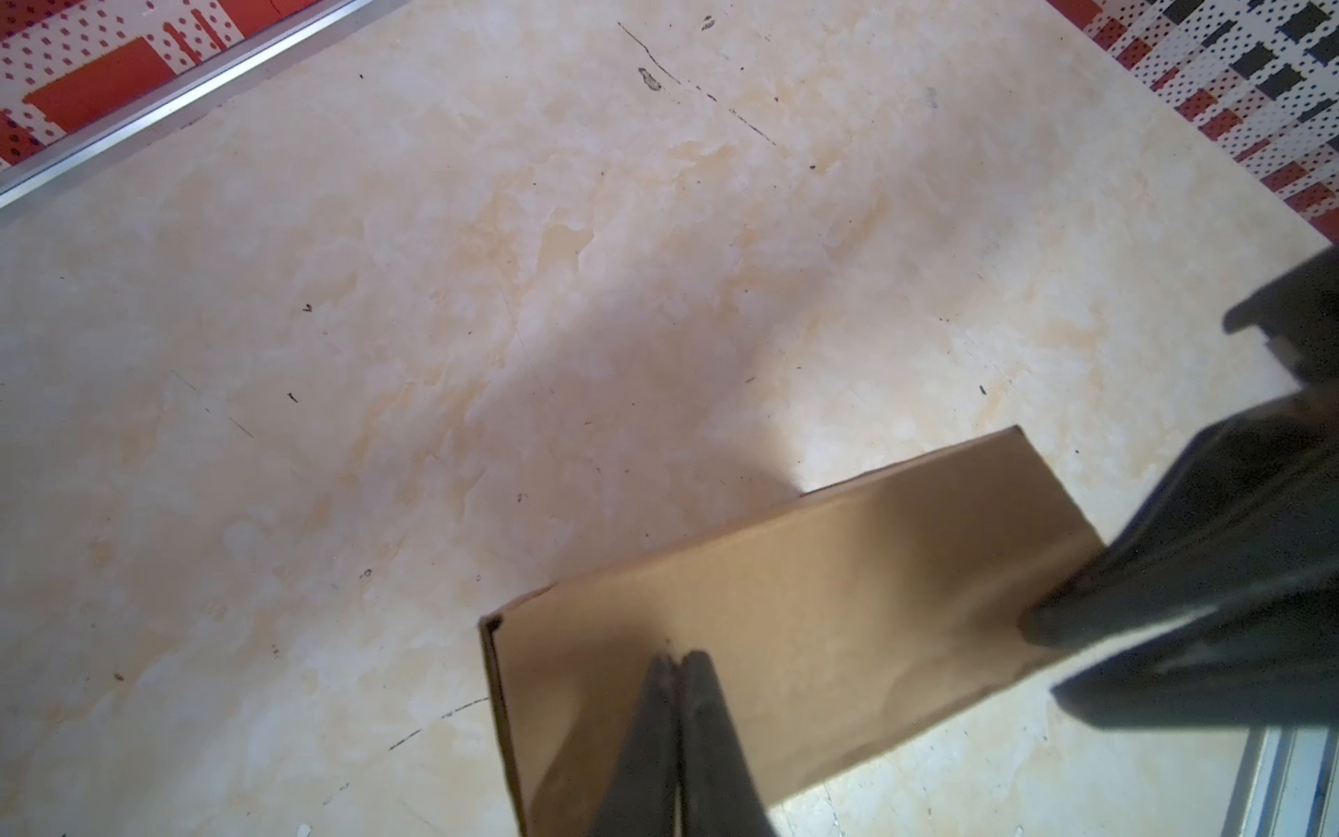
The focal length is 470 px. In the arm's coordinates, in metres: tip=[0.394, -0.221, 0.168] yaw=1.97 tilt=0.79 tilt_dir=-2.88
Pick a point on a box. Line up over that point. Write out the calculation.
Box: at (853, 602)
Going straight down, the gripper lands at: (633, 619)
Offset right in the picture ≈ 0.043 m
Offset up in the picture ≈ 0.014 m
Picture right, in the arm's axes = (cos(yaw), sin(yaw)) = (cos(1.97), sin(1.97)) = (-0.389, 0.921)
Picture up, in the arm's axes = (-sin(yaw), cos(yaw)) = (-0.921, -0.389)
Move = offset right × picture right + offset up × picture up = 0.043 × (-0.389, 0.921) + 0.014 × (-0.921, -0.389) = (-0.030, 0.034) m
New position = tip + move = (0.394, -0.221) + (-0.030, 0.034) = (0.364, -0.187) m
Length of the move = √((-0.030)² + 0.034²) = 0.045 m
Lined up to begin with (within 0.02 m)? 0.045 ≥ 0.02, so no
